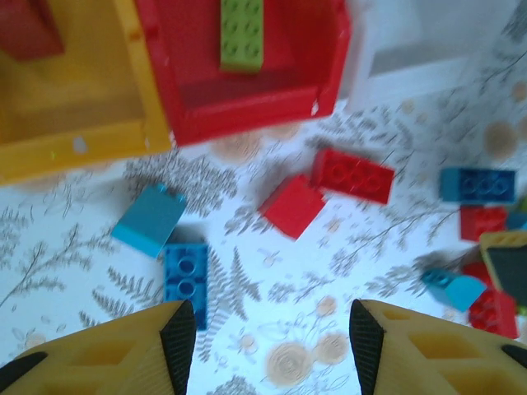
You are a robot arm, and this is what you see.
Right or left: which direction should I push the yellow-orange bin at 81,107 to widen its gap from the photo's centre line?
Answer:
left
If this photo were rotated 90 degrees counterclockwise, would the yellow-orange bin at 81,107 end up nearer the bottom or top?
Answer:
bottom
